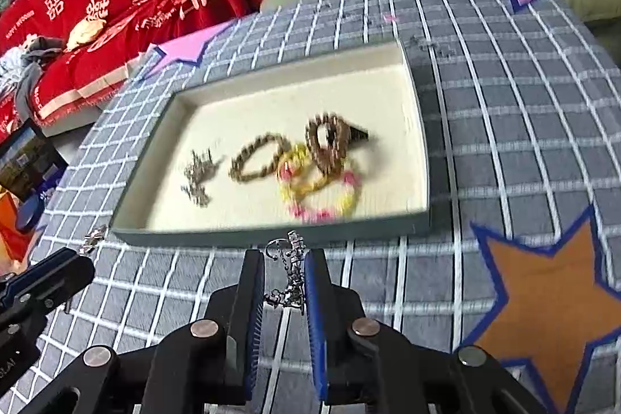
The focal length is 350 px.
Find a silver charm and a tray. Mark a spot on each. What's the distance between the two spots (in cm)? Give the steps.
Silver charm: pixel (200, 171), depth ≈ 35.5 cm
Tray: pixel (368, 85), depth ≈ 35.4 cm
Offset in the image plane ≈ 19.7 cm
Depth offset = 35.5 - 35.4 = 0.1 cm
Straight-line distance = √(offset in the image plane² + depth offset²) = √(19.7² + 0.1²) = 19.7 cm
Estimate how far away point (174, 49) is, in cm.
64.3
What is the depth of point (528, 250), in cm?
19.3
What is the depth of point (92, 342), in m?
0.281
